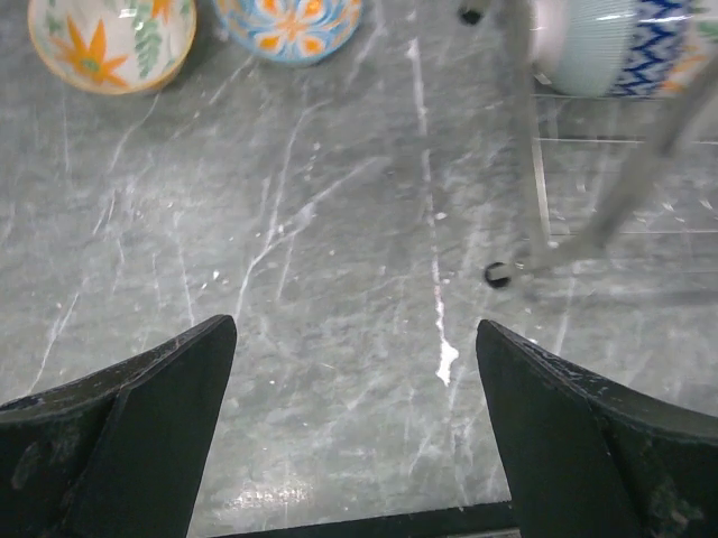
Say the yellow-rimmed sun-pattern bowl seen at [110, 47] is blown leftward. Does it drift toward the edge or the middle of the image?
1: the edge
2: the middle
1

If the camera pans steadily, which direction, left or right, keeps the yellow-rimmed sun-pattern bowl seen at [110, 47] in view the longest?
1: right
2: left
2

